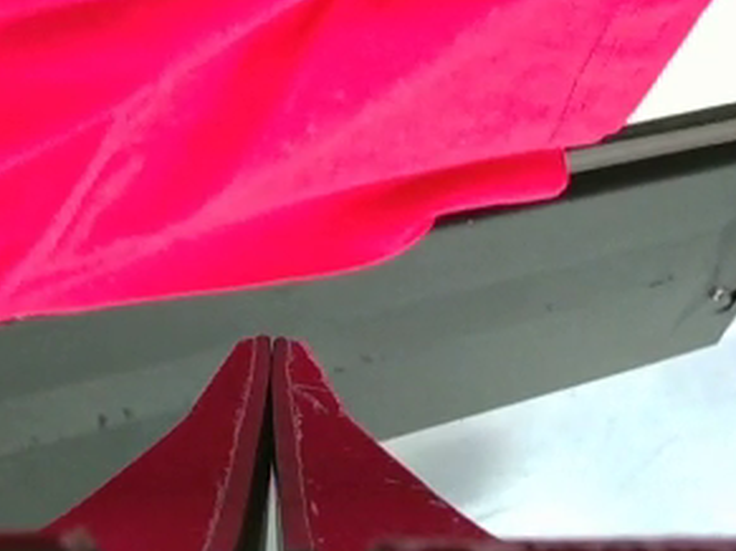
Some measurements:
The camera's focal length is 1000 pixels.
Is it point (562,44) or point (142,150) that's farther from the camera?
1: point (562,44)
2: point (142,150)
-> 1: point (562,44)
Please compare point (724,484) and point (221,236) and say which is nearer to the camera.
1: point (724,484)
2: point (221,236)
-> 2: point (221,236)
Say the depth of point (150,534).
1: 1.9 in
2: 2.9 in
3: 4.5 in
-> 2: 2.9 in
